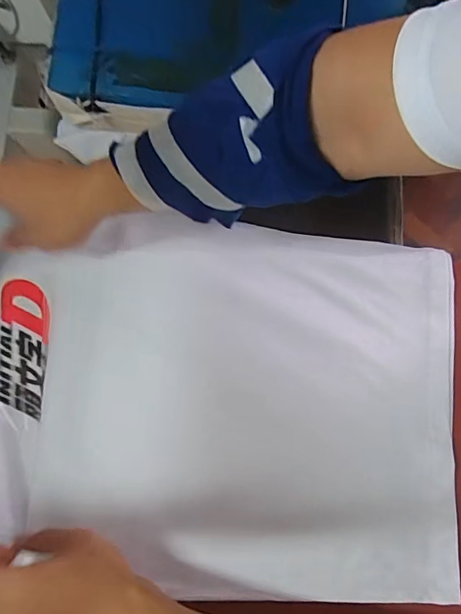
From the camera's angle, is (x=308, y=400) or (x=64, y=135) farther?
(x=64, y=135)

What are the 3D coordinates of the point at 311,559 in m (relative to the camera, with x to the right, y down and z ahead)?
(0.079, 0.250, 0.383)

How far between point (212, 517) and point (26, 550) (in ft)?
0.523

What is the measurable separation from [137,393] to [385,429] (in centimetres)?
27.1

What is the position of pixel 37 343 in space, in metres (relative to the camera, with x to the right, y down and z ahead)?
(-0.208, 0.051, 0.536)

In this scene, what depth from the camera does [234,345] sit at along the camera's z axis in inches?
18.83

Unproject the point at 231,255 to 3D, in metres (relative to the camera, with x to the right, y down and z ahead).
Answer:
(0.007, -0.048, 0.503)

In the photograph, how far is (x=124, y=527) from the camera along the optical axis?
1.363ft

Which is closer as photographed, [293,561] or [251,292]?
[293,561]

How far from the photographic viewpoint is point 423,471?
0.392 metres

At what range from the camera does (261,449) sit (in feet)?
1.420

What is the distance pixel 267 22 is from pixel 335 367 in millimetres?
400

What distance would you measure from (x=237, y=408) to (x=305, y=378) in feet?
0.261

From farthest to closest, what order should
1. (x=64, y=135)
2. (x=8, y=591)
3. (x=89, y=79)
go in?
(x=64, y=135) > (x=89, y=79) > (x=8, y=591)

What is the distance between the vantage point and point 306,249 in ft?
1.714

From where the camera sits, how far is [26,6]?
1.985 ft

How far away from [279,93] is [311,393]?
27.4 cm

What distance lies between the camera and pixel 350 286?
0.476m

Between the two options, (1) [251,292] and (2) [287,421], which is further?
(1) [251,292]

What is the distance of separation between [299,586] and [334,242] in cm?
39.5

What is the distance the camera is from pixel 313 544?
1.273ft

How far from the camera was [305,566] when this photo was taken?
38.1cm

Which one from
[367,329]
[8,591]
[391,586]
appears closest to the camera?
[8,591]
